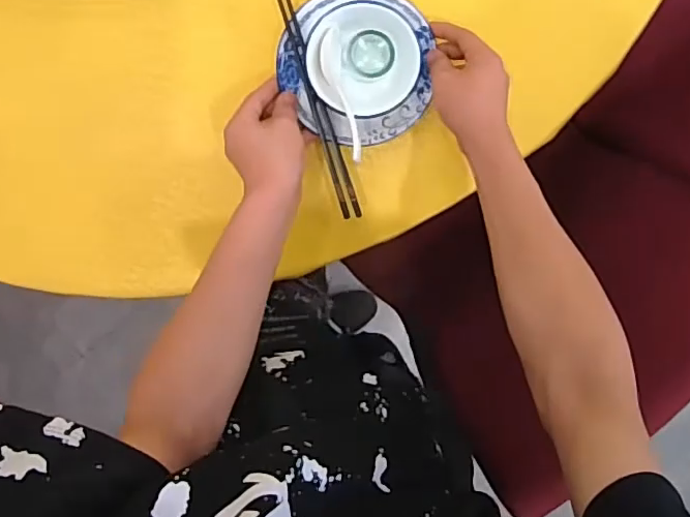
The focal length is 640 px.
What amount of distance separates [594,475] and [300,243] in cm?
41.0

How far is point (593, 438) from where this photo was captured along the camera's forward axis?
15.34 inches

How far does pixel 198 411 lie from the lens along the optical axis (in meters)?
0.464

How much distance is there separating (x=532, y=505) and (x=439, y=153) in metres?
0.395

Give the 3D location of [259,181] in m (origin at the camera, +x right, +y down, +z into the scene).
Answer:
(-0.074, -0.065, 0.547)

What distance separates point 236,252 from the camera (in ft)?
1.684

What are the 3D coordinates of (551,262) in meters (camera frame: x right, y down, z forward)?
(0.156, 0.006, 0.471)

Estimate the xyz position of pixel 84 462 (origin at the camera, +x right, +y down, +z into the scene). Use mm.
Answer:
(-140, 115, 315)

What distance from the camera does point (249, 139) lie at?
1.845 feet

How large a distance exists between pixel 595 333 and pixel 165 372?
313 mm

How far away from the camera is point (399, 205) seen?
0.681m

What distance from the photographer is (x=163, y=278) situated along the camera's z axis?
678mm

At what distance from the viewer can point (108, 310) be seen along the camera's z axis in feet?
4.885

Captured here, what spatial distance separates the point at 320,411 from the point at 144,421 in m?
0.141

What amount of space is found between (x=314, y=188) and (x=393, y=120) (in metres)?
0.111

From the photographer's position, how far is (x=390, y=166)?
674 millimetres

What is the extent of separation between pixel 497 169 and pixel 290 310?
0.295 m

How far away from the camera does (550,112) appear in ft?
2.168
